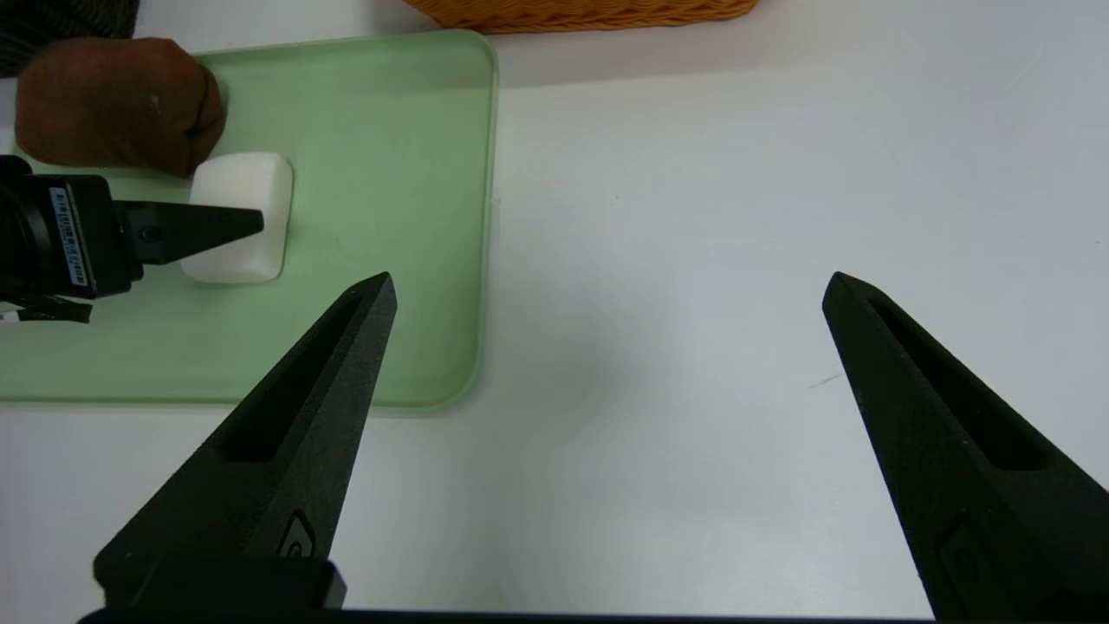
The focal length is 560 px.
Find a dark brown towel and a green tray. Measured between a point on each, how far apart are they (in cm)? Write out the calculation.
Dark brown towel: pixel (117, 96), depth: about 36.8 cm
Green tray: pixel (371, 109), depth: about 40.1 cm
Difference across the image: about 15.7 cm
Depth difference = 40.1 - 36.8 = 3.3 cm
Total distance = sqrt(difference across the image^2 + depth difference^2) = sqrt(15.7^2 + 3.3^2) = 16.0 cm
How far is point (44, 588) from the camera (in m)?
0.345
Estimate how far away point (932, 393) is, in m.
0.082
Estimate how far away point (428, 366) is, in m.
0.345
